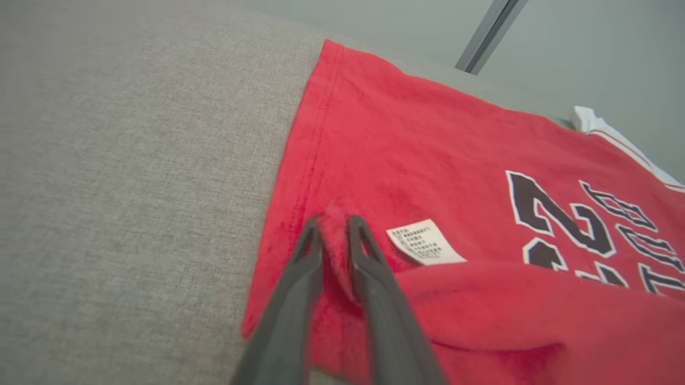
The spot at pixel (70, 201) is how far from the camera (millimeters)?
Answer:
About 102 mm
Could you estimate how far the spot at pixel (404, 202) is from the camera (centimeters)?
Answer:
About 14.0 cm
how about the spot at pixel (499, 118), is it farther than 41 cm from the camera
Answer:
No
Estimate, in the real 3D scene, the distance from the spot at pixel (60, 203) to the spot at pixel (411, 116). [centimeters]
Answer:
About 19.9 cm
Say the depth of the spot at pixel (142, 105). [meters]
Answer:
About 0.140 m
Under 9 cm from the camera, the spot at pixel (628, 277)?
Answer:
No
